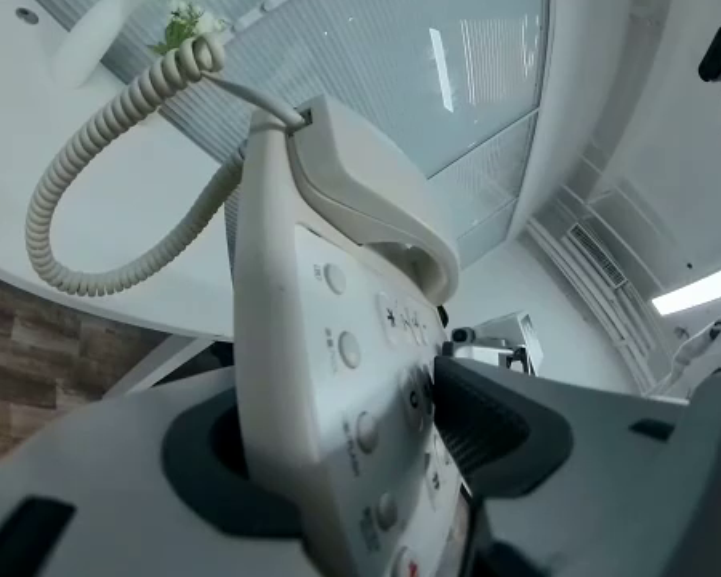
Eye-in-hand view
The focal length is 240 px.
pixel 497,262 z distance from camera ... 3.11 m.
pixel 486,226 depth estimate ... 2.25 m.
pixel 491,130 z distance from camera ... 1.07 m.
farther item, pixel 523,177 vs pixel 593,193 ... Pixel 593,193.
